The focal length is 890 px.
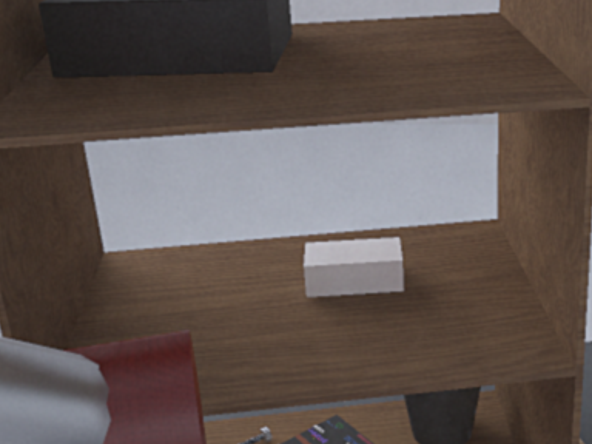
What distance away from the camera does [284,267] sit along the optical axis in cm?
79.9

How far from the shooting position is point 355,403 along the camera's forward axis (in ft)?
3.13

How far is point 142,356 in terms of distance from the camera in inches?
19.93

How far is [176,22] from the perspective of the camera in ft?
2.05

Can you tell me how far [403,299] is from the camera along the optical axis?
72.9 cm

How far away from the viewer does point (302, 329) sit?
70.4cm
